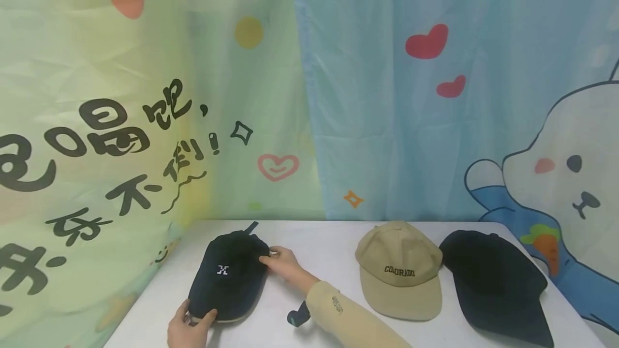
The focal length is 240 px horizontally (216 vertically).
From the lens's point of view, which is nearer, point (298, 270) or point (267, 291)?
point (298, 270)

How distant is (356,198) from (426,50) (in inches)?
17.33

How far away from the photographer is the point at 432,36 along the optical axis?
464 mm

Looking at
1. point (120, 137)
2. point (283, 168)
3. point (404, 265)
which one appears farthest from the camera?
point (283, 168)

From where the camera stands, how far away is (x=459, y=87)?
51.3cm

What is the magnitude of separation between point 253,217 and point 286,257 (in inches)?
11.65

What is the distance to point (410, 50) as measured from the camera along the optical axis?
48.0cm

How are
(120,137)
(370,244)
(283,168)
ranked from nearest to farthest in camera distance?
(120,137) → (370,244) → (283,168)

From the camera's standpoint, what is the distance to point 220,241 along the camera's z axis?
2.089 ft

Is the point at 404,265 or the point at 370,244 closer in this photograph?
the point at 404,265

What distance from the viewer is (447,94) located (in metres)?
0.521

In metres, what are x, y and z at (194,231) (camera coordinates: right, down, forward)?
(-0.366, 0.218, 0.821)

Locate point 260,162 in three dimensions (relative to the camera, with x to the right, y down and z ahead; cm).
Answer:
(-11.8, -3.7, 69.2)

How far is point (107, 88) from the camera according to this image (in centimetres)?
43.5

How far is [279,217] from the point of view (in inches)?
32.15

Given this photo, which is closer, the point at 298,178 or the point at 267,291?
the point at 267,291

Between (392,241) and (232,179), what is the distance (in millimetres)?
489

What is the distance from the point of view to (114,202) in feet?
1.698

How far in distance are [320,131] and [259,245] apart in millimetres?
378

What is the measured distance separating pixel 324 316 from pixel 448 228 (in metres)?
0.483

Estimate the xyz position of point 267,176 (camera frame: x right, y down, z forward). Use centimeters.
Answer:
(-10.1, 0.7, 71.7)

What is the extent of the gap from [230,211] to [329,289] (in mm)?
479

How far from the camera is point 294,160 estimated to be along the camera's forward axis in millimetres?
695
